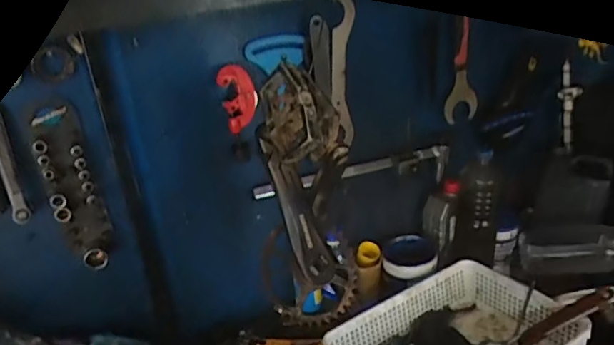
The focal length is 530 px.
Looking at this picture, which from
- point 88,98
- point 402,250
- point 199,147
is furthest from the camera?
point 402,250

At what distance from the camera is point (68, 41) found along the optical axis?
704mm

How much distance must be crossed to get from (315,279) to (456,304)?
1.359 feet

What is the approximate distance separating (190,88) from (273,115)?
0.704ft

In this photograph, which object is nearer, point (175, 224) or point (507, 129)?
point (175, 224)

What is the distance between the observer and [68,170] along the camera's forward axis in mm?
739

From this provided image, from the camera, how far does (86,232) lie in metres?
0.79

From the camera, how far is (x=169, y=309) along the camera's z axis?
88.5 cm

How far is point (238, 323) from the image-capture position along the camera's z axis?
93.5 centimetres

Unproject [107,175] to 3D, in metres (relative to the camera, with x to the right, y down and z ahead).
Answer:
(-0.298, 0.005, 0.786)

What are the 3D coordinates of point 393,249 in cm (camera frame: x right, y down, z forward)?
(16.9, 15.2, 103.2)

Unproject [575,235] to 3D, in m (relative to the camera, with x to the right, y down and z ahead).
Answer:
(0.523, 0.123, 1.025)

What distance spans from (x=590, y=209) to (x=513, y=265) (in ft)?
0.64

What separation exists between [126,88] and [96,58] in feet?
0.19

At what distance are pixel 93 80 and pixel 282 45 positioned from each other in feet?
0.94

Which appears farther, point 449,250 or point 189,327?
point 449,250

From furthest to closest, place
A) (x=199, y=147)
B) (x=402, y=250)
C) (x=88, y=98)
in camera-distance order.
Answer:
(x=402, y=250), (x=199, y=147), (x=88, y=98)

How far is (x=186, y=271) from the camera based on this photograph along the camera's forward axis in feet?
2.89

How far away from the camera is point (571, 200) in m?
1.08

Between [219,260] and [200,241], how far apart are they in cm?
5.3

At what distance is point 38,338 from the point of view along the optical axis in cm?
79.2

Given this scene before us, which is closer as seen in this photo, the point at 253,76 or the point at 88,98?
the point at 88,98

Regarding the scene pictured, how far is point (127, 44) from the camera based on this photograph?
0.73 m
